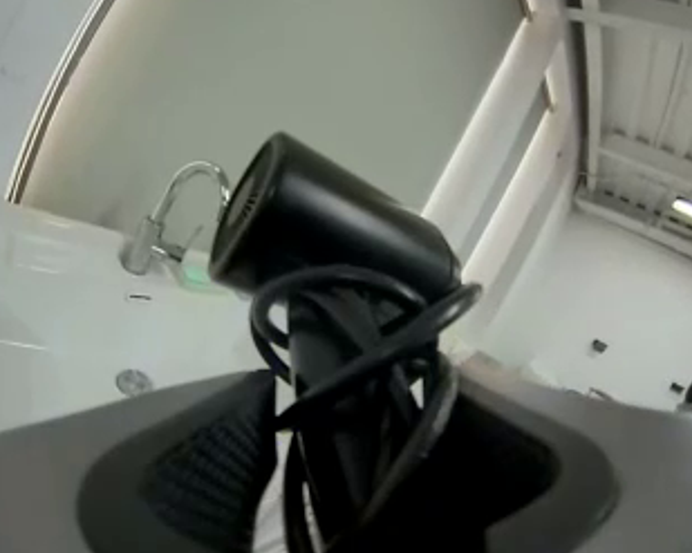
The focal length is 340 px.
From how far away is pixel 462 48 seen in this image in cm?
119.3

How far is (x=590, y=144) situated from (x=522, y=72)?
1679 millimetres

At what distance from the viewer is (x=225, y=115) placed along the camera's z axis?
28.28 inches

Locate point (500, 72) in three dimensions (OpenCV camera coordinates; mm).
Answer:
(836, -1050, 1488)

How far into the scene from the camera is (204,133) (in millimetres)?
710

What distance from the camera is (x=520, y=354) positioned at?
3.973 metres

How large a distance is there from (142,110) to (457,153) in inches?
56.47

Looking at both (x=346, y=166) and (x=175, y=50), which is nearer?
(x=175, y=50)

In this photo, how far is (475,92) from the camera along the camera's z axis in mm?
1434

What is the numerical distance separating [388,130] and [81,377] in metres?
1.138

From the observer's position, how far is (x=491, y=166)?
1.572 metres

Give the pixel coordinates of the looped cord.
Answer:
[370, 377]

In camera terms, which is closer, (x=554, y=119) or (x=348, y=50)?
(x=348, y=50)

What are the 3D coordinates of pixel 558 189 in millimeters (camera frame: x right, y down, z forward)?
(1939, -729, 2708)

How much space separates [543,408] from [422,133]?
1.401 meters

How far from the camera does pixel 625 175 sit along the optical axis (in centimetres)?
285.7

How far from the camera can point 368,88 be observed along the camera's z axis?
38.35 inches
